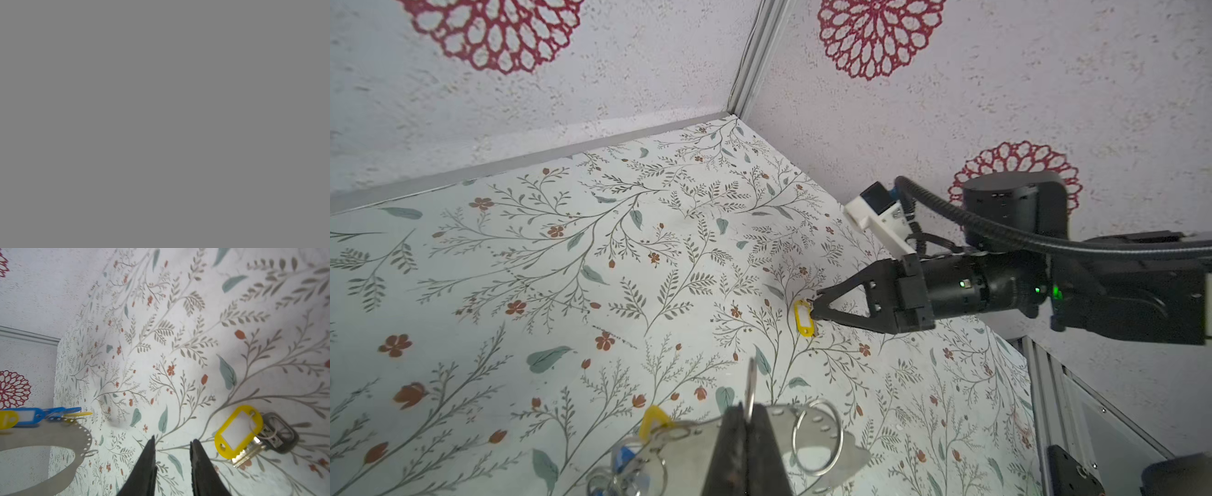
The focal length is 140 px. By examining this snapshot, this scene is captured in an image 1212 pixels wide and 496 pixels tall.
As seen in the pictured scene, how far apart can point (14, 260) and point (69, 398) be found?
0.381m

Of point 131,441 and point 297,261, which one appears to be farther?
point 131,441

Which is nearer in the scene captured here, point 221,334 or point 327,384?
point 327,384

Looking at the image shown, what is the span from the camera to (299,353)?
8.9 cm

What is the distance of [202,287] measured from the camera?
148 millimetres

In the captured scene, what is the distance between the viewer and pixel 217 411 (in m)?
0.127

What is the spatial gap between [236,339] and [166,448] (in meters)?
0.137

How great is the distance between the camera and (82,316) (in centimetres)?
45.9

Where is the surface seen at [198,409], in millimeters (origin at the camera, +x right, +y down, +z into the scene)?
(34, 35, 142)

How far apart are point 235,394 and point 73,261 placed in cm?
51.4

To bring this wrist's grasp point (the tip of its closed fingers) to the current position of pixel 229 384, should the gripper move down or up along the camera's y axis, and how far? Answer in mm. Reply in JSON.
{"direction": "up", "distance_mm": 37}

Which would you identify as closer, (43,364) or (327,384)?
(327,384)

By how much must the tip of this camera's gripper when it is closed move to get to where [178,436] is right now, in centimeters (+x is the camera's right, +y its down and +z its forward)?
(1.0, 2.0, 6.2)

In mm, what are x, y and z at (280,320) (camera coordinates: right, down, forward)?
(87, -36, 97)

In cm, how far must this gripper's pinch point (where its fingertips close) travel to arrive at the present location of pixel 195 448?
2.0

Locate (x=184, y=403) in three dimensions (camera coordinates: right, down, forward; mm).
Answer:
(22, 33, 154)

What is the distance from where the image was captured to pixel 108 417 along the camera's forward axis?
11.02 inches

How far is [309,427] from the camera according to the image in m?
0.083

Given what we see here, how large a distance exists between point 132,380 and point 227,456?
0.165 m

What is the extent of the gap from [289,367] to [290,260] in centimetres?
7.5

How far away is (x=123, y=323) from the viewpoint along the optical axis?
0.268 m

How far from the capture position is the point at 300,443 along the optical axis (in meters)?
0.086

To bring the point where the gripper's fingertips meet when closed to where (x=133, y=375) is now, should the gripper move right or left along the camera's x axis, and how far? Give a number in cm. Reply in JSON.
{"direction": "left", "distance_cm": 5.7}

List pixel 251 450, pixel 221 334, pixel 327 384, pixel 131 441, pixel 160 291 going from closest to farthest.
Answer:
pixel 327 384, pixel 251 450, pixel 221 334, pixel 160 291, pixel 131 441

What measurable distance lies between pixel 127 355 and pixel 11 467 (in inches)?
29.57

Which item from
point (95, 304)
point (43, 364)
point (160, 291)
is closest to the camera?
point (160, 291)

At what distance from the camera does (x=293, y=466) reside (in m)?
0.088
